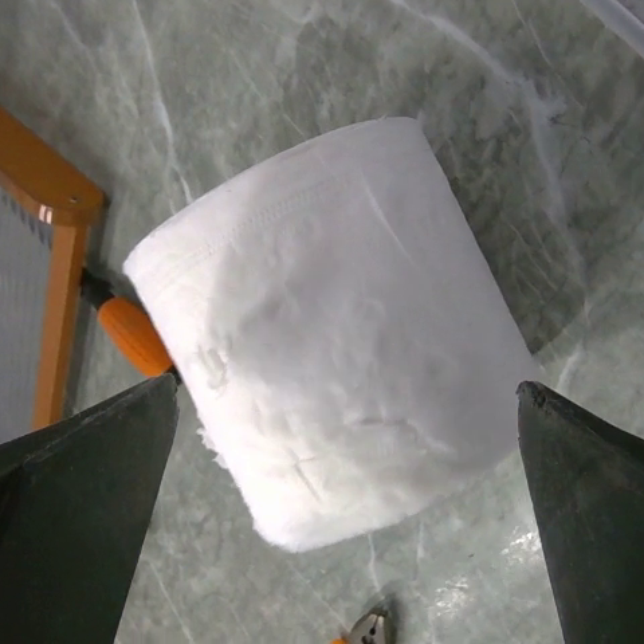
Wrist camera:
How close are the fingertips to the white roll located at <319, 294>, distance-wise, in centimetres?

2.6

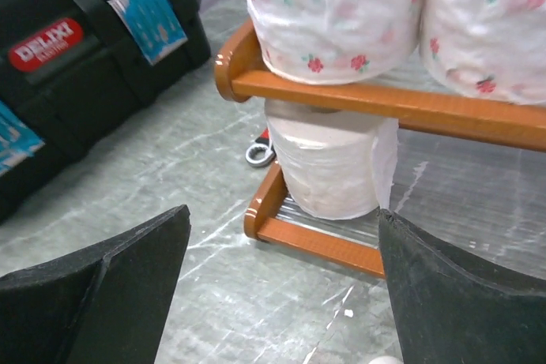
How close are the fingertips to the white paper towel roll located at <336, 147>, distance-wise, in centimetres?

9.7

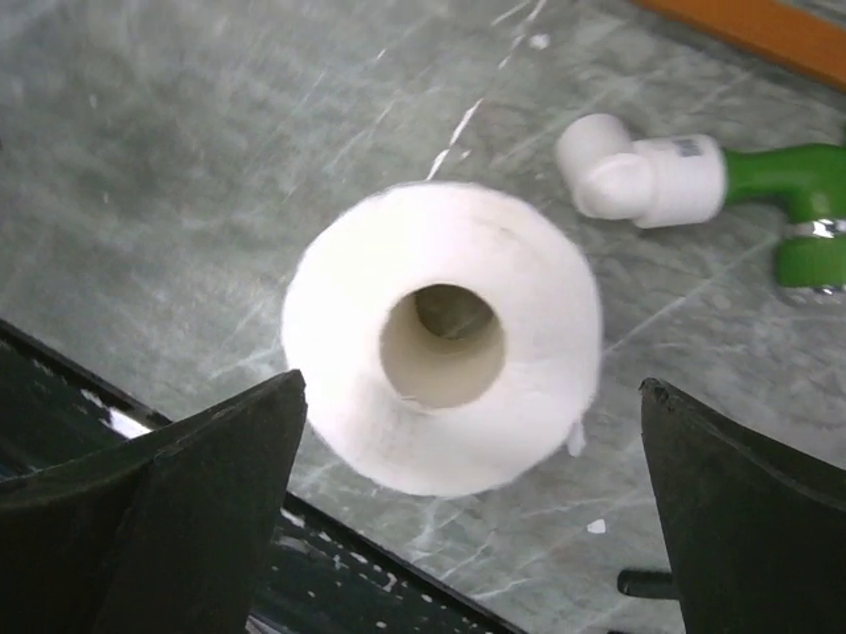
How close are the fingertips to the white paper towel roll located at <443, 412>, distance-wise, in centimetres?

3.9

